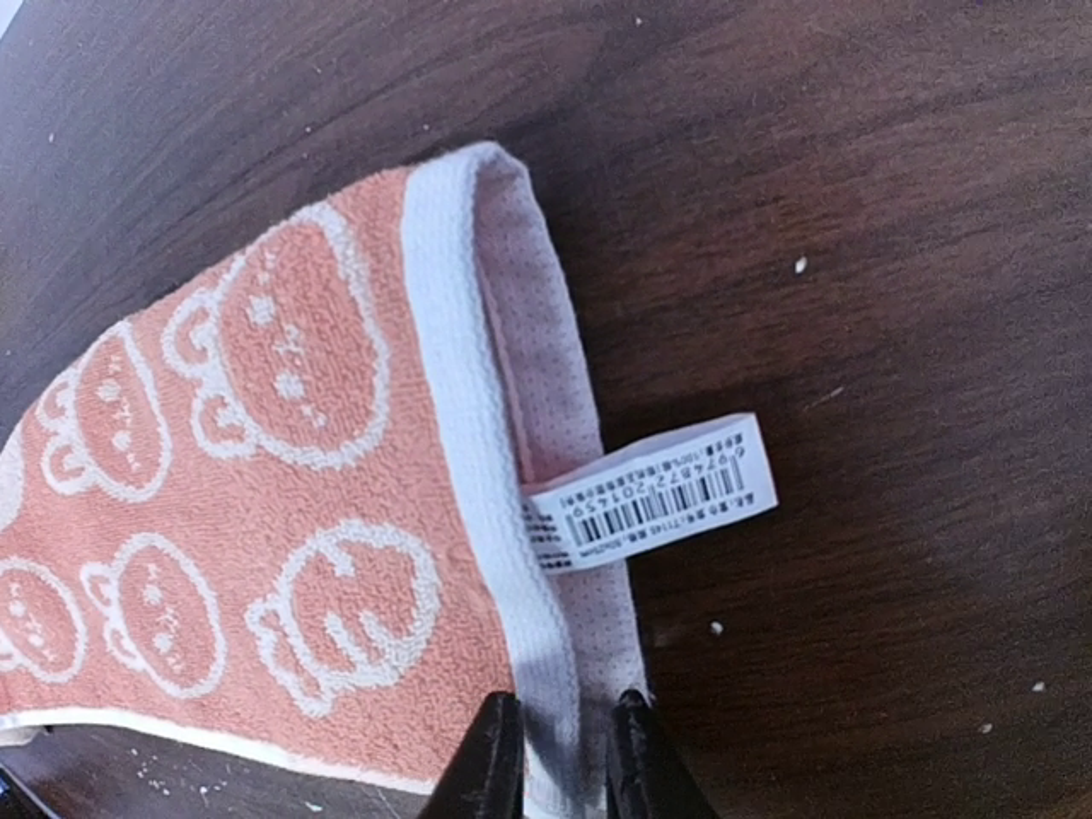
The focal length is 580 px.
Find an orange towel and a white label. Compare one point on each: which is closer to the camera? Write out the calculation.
Orange towel: at (267, 558), depth ≈ 11.6 cm
White label: at (695, 478), depth ≈ 8.2 cm
Comparison: 8.2 < 11.6
Closer to the camera: white label
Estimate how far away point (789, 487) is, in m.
0.09
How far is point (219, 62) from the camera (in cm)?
13.6
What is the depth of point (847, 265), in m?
0.08
